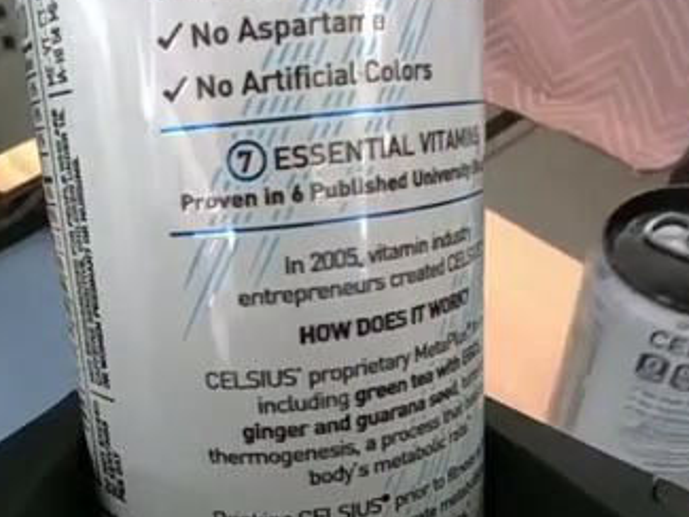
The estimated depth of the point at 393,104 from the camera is 0.072m.
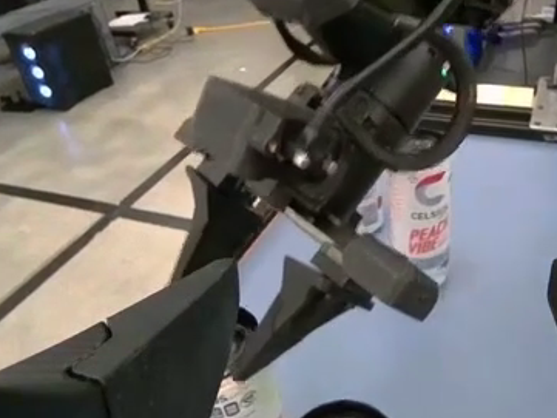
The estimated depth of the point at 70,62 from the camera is 2.969m.
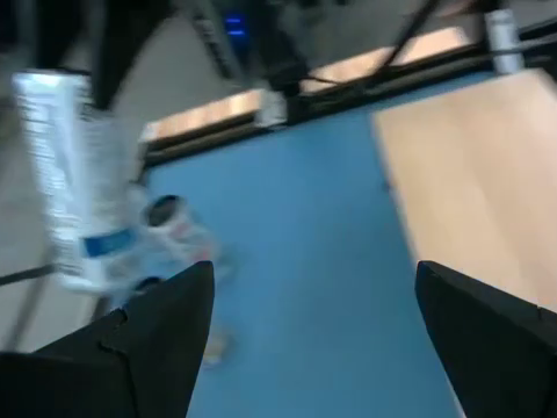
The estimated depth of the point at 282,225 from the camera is 0.655m.
